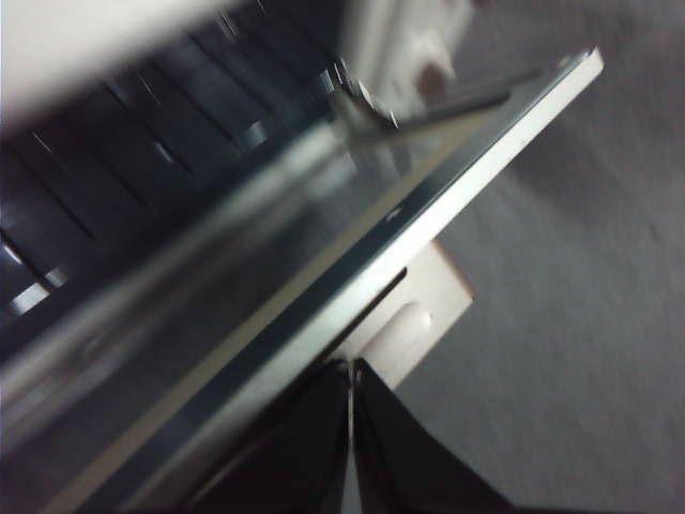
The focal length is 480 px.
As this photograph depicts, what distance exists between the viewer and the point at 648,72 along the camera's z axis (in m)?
0.385

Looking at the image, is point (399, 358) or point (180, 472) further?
point (399, 358)

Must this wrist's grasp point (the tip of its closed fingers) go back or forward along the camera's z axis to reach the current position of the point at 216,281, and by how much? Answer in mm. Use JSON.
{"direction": "forward", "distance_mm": 132}

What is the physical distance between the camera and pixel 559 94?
122mm

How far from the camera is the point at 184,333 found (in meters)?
0.259

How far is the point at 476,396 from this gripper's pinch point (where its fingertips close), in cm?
18.2

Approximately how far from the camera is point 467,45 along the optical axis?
1.228 feet

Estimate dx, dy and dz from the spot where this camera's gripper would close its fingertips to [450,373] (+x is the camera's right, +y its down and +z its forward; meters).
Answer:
(0.060, 0.043, 0.159)

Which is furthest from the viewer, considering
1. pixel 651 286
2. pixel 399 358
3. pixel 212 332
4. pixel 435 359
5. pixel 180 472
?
pixel 651 286

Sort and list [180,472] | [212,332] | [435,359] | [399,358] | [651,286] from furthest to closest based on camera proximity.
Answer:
1. [651,286]
2. [435,359]
3. [212,332]
4. [399,358]
5. [180,472]

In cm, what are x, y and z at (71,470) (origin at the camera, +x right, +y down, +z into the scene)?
(-14.0, 10.7, 24.4)

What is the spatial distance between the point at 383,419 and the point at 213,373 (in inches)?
1.45

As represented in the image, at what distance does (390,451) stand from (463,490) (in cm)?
1.3

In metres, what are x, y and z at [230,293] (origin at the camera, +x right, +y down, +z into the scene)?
(-0.066, 0.020, 0.266)

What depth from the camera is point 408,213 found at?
11.0 cm

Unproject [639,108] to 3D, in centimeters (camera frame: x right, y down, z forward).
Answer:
(22.0, -11.4, 37.2)

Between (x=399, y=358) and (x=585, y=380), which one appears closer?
(x=399, y=358)

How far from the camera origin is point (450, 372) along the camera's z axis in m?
0.292

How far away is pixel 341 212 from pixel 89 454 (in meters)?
0.185

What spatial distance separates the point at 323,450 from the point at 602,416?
273 mm

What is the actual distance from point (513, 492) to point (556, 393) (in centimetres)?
6.3

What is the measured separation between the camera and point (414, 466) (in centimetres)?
7.4

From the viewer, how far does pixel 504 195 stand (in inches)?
13.19

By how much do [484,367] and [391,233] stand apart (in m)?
0.214

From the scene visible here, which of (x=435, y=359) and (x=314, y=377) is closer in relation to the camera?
(x=314, y=377)

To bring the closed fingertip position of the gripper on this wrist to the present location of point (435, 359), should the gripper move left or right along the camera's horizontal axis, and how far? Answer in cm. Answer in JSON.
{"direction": "right", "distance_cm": 5.1}

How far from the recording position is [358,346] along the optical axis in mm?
117
